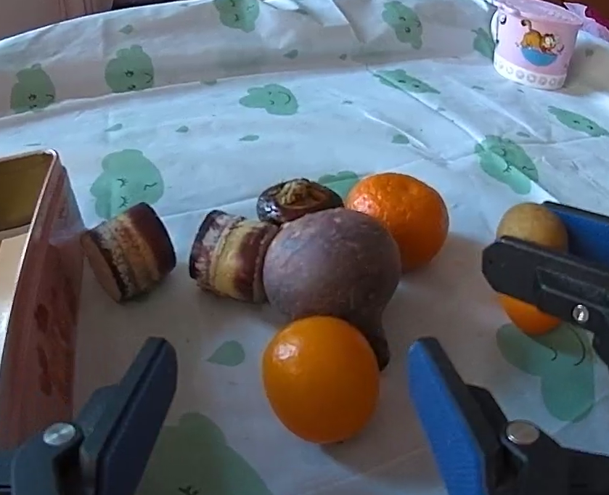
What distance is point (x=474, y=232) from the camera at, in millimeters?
214 mm
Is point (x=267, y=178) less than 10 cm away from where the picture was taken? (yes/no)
no
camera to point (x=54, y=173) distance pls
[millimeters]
167 mm
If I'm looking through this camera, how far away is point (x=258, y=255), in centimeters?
16 cm
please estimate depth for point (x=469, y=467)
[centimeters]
7 cm
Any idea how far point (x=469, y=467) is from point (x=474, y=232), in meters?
0.16 m
